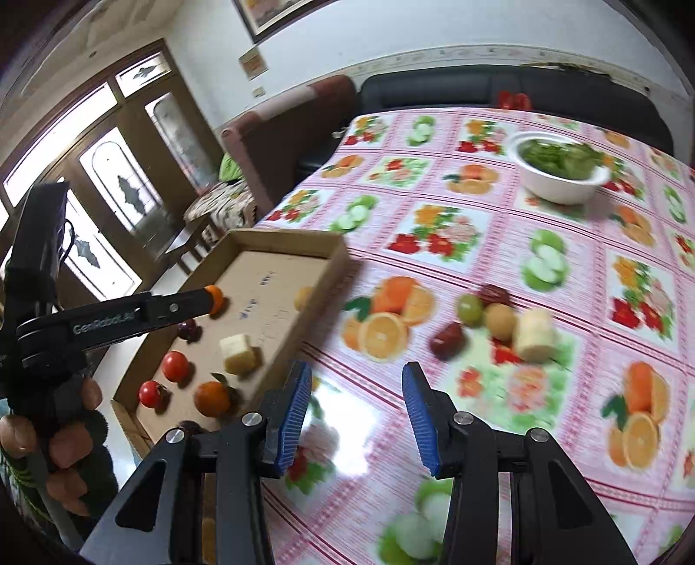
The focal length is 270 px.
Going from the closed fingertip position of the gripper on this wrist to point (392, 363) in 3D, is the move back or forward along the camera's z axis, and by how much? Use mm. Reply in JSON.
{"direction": "forward", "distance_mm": 77}

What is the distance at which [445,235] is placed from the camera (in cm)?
27.6

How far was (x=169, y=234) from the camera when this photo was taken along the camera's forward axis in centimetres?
249.8

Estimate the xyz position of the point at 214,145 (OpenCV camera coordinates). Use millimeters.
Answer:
(-1744, -1911, 2591)

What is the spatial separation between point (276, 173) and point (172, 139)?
7.230ft

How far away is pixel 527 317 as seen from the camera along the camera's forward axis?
6.51 inches

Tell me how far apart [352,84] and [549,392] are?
201.2 cm

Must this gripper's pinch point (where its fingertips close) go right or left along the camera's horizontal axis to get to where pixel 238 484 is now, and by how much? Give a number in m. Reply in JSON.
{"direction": "left", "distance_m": 0.030}

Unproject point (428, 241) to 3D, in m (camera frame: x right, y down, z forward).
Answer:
(0.080, -0.062, 0.279)

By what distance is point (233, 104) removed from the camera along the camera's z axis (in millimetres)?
2099

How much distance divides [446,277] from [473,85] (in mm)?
1349

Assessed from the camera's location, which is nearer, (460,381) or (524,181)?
(460,381)

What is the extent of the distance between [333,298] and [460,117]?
0.412 m

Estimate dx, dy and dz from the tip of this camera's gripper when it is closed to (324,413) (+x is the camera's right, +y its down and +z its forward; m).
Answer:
(-0.025, 0.052, 0.066)

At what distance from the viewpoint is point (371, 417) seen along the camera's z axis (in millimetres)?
183

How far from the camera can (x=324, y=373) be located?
219 millimetres

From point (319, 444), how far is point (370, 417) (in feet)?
0.145

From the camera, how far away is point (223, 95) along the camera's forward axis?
2.033m

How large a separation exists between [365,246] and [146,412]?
1.125ft

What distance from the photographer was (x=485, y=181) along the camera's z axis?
316mm

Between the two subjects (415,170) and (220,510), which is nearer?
(220,510)

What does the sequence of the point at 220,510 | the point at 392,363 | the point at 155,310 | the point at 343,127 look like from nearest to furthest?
the point at 220,510 → the point at 155,310 → the point at 392,363 → the point at 343,127

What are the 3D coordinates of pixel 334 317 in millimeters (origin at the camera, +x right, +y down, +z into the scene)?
(-19, 18, 254)

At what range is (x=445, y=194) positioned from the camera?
321 millimetres

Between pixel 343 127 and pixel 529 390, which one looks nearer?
pixel 529 390

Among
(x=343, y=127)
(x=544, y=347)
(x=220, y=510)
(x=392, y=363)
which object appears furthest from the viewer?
(x=343, y=127)

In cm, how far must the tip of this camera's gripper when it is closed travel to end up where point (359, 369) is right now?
8.5
